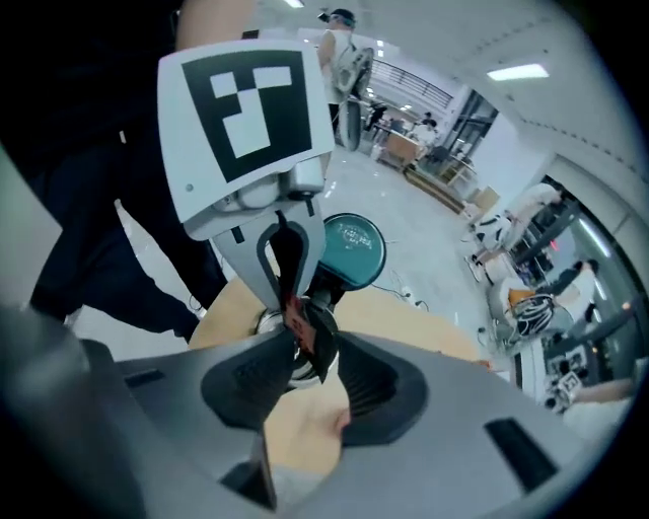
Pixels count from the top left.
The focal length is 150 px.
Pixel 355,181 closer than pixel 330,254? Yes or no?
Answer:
No
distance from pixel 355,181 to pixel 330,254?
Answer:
200.2 centimetres
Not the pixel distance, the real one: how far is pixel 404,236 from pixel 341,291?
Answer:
154.5 centimetres
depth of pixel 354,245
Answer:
16.7 centimetres
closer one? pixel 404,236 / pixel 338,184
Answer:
Pixel 404,236
